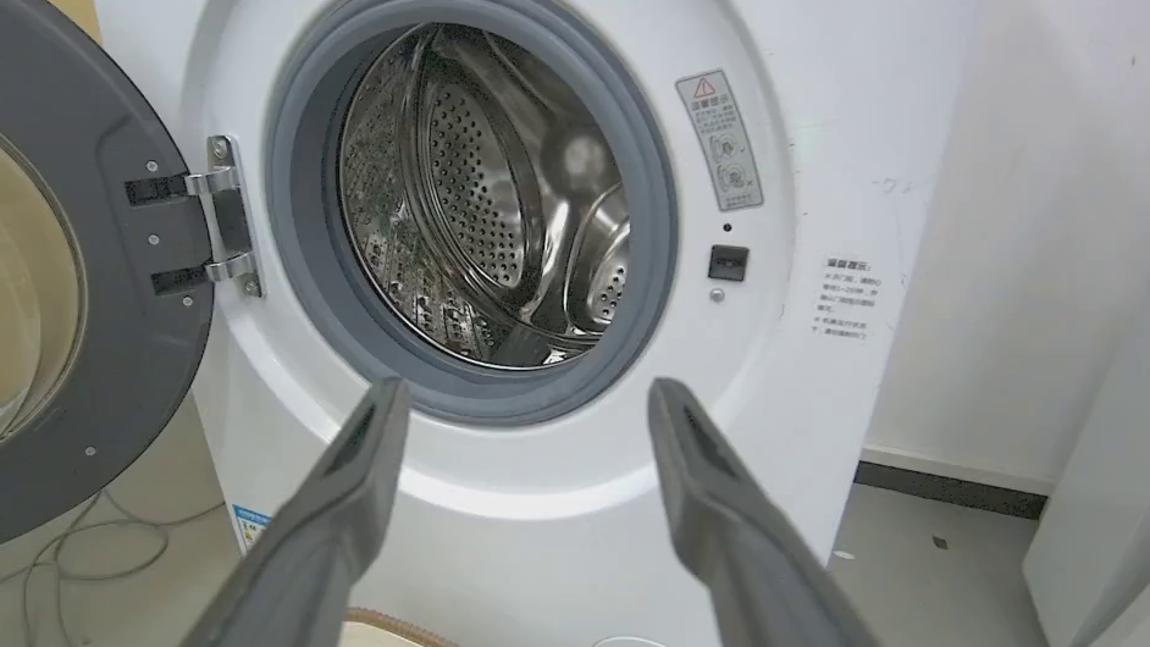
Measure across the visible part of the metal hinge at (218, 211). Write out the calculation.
Real size ~ 11.6 cm
Edges: (206, 144), (232, 280)
Apparent size = sqrt((232 - 206)**2 + (280 - 144)**2) = 138 px
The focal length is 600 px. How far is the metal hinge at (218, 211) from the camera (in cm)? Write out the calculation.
Distance = focal length * real size / apparent size = 600 * 11.6 / 138 = 50.4 cm
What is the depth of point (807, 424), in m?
0.383
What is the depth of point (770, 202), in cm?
35.3
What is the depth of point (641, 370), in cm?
43.5
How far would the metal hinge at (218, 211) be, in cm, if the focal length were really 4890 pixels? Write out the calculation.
Distance = focal length * real size / apparent size = 4890 * 11.6 / 138 = 411.0 cm
